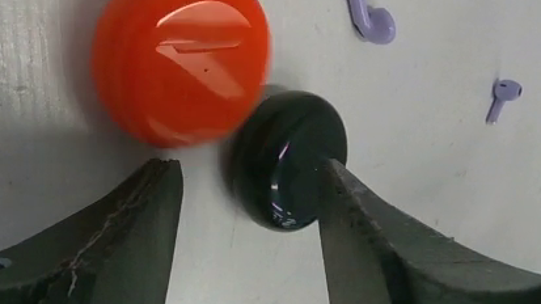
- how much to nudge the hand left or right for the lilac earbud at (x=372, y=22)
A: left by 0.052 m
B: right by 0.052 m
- B
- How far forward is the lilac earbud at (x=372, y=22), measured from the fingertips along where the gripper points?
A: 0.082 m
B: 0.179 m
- A
